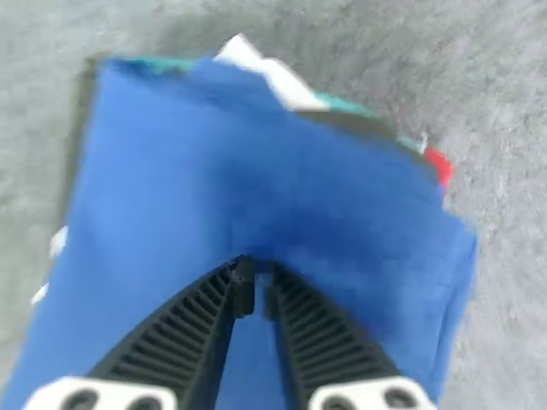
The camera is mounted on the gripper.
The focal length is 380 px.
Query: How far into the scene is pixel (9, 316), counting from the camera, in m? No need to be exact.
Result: 0.21 m
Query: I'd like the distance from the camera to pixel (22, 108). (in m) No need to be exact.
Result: 0.20 m
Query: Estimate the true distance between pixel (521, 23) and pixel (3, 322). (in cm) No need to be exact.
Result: 35 cm
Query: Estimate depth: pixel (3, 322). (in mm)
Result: 210 mm
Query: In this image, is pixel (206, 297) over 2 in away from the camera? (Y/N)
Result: Y
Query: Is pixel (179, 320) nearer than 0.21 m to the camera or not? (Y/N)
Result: Y
